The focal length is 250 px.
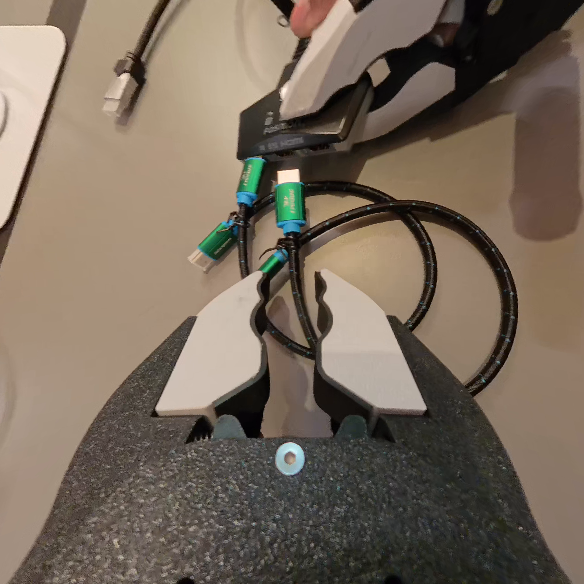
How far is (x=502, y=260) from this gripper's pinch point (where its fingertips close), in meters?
0.12

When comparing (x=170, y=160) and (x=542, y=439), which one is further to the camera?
(x=170, y=160)

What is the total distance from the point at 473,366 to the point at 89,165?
0.35 metres

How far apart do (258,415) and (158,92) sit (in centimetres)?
28.8

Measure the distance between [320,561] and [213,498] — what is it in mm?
20

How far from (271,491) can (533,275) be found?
0.19 m

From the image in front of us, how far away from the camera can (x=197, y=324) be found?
9.0 centimetres

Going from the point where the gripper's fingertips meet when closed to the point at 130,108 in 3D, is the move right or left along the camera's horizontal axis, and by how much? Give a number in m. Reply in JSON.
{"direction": "left", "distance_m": 0.148}

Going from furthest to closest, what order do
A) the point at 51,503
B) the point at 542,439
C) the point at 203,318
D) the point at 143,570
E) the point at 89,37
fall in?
the point at 89,37, the point at 51,503, the point at 542,439, the point at 203,318, the point at 143,570

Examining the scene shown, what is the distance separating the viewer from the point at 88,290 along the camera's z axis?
21.3cm

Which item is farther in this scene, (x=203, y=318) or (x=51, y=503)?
(x=51, y=503)

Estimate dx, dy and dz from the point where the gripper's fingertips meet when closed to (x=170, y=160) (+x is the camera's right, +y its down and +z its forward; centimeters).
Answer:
(-10.4, -10.4, 6.7)

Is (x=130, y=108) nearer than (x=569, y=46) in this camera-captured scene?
No

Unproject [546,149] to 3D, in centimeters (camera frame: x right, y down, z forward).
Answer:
(16.0, -8.9, 15.4)

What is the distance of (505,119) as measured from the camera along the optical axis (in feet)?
0.53

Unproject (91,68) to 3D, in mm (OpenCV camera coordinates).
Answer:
(-197, -219, 241)

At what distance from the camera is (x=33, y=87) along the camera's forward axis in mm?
248

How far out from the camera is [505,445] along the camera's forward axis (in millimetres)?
142

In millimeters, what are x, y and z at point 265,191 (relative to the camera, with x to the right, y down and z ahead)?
(-21, -78, 190)

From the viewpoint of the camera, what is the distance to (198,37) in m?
0.22

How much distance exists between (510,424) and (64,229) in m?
0.37

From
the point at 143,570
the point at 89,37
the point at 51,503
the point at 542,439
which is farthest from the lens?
the point at 89,37

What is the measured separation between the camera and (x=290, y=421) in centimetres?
16.8

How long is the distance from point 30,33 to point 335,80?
0.36m

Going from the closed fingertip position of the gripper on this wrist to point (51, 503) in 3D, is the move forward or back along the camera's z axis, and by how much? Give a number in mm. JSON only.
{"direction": "forward", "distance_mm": 53}

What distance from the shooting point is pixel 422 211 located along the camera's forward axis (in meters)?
0.16

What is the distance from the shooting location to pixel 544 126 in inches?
6.11
